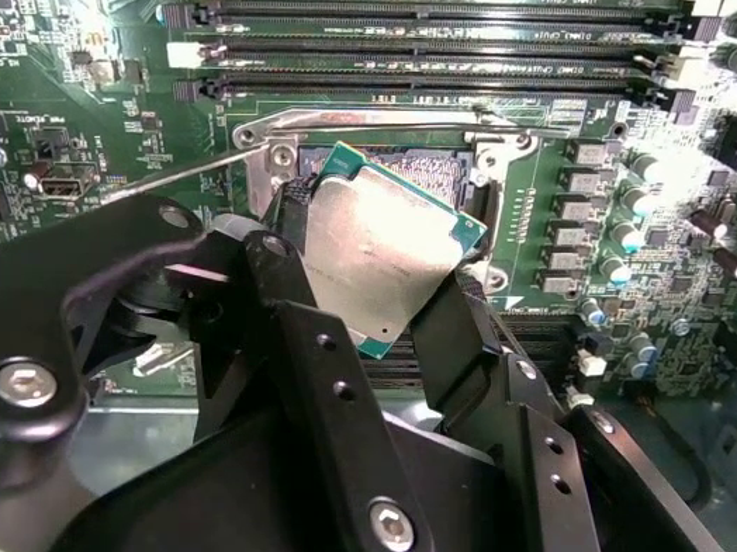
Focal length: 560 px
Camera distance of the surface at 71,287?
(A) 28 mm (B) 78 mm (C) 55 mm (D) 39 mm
B
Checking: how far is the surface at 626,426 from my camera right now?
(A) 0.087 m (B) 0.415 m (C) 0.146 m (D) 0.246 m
D
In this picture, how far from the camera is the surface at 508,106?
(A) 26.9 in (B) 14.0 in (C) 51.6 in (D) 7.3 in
D
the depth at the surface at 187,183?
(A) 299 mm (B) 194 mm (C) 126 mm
B
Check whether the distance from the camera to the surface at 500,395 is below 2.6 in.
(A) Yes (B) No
B
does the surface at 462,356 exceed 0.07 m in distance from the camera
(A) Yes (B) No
A
